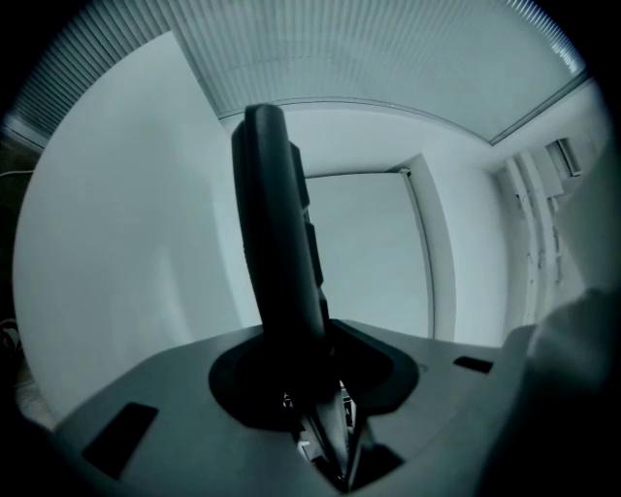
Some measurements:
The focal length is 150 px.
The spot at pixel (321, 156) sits 667 mm from the camera.
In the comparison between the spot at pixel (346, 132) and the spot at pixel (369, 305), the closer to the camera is the spot at pixel (346, 132).
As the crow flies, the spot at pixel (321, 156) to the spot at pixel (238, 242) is 571 mm.
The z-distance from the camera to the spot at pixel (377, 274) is 743 mm.
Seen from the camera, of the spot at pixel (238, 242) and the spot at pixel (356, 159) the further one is the spot at pixel (356, 159).
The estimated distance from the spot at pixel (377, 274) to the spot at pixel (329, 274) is 269 mm.
